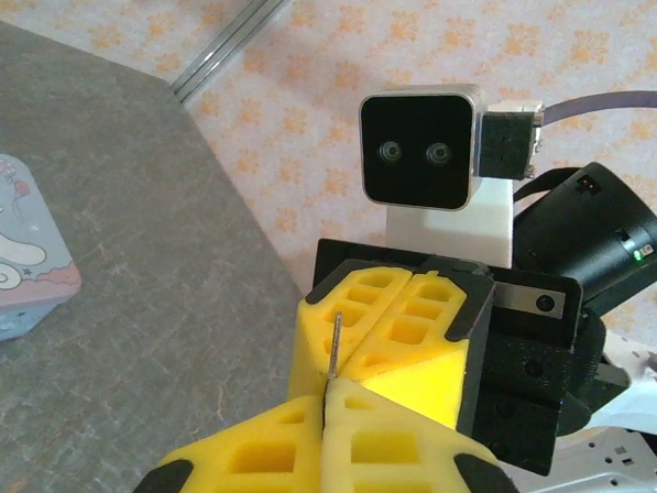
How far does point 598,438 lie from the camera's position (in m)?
0.415

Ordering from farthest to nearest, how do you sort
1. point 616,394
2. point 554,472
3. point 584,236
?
point 554,472 > point 616,394 > point 584,236

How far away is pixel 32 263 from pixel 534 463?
328 mm

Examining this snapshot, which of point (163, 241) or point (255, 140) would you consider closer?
point (163, 241)

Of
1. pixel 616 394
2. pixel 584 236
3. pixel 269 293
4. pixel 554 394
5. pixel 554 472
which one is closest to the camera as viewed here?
pixel 554 394

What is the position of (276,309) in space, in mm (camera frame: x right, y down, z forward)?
(-82, 100, 684)

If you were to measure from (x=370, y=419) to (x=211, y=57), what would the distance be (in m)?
0.880

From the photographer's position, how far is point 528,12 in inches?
26.11

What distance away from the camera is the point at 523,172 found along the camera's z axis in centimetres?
15.0

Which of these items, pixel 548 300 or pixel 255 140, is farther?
pixel 255 140

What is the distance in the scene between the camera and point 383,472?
2.38 inches

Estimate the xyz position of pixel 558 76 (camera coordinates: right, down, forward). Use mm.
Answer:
(348, -258, 658)

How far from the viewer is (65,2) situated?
574mm

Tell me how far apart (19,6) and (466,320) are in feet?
2.260

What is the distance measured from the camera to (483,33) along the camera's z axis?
68.7cm

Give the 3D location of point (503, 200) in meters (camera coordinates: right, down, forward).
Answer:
(0.066, -0.017, 0.164)

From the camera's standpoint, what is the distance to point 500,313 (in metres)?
0.163

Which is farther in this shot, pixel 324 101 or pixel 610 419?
pixel 324 101

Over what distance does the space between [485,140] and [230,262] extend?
54.9 centimetres

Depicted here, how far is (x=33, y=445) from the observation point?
307 mm

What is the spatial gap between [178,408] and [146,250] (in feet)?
0.641

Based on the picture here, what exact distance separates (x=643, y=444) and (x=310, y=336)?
432mm

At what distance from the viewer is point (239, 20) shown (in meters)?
0.796
